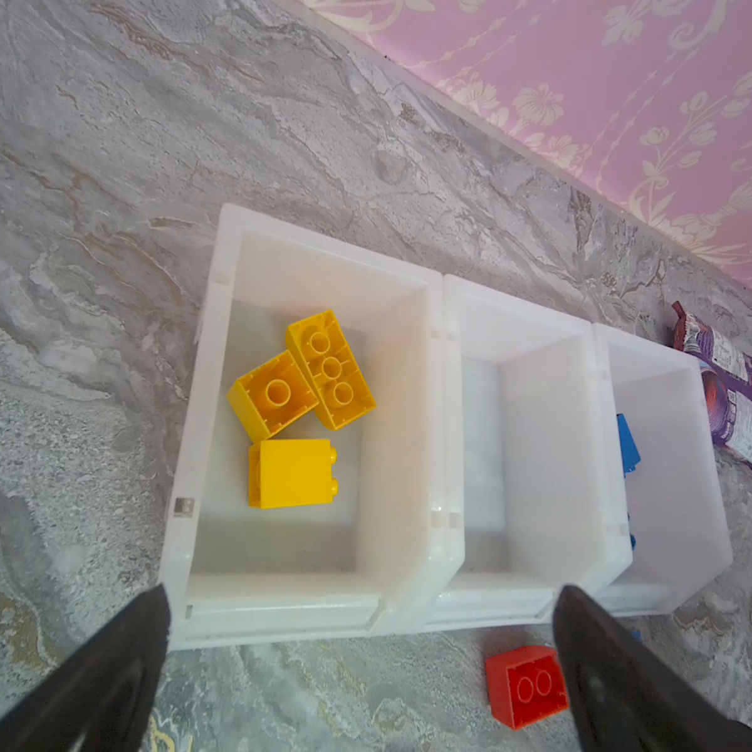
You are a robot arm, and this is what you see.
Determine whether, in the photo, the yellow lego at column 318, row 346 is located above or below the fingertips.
The yellow lego at column 318, row 346 appears above the fingertips in the photo.
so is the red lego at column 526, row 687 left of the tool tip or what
no
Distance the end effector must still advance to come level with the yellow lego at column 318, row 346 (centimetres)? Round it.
Around 18 cm to go.
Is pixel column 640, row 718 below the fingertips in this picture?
Yes.
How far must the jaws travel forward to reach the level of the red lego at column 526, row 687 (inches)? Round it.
Around 4 in forward.
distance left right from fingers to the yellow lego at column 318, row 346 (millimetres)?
Roughly 24 mm to the left.
